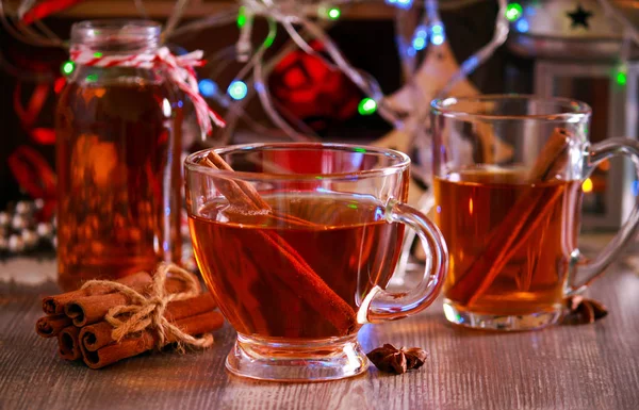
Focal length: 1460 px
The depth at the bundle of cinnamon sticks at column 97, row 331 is 65 centimeters.
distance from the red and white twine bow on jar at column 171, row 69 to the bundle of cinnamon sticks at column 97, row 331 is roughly 17 centimeters
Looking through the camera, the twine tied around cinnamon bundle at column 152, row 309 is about 67 centimeters away.
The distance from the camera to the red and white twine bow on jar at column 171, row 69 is 75 centimeters.
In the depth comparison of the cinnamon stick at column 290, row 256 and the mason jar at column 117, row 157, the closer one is the cinnamon stick.
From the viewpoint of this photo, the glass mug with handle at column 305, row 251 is 62 centimeters away.
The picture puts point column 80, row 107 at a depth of 75 centimeters.
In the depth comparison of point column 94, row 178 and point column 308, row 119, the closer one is point column 94, row 178.
